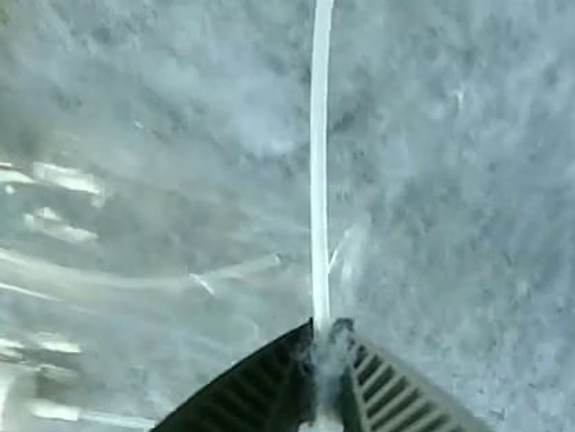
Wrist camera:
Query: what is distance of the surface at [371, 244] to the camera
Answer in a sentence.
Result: The z-distance from the camera to the surface at [371, 244] is 16.8 centimetres.
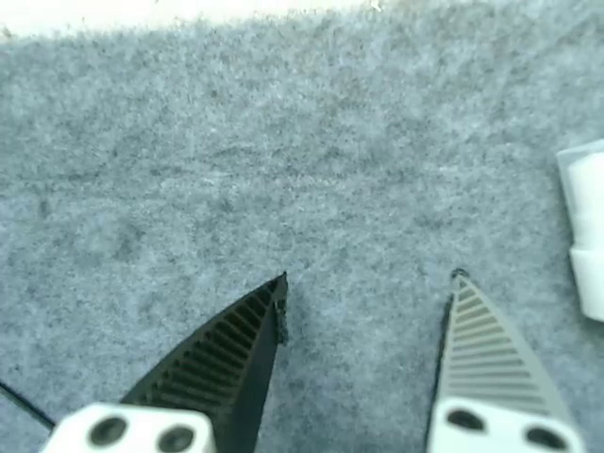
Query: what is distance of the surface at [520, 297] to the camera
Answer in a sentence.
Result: The z-distance from the camera to the surface at [520, 297] is 11.5 centimetres.
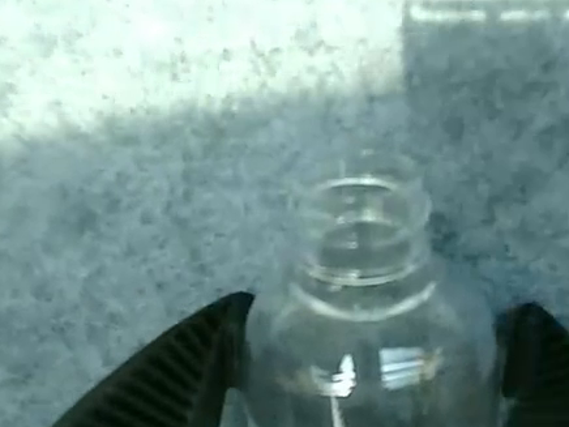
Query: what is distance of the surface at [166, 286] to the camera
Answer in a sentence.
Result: The z-distance from the camera to the surface at [166, 286] is 11.6 centimetres.
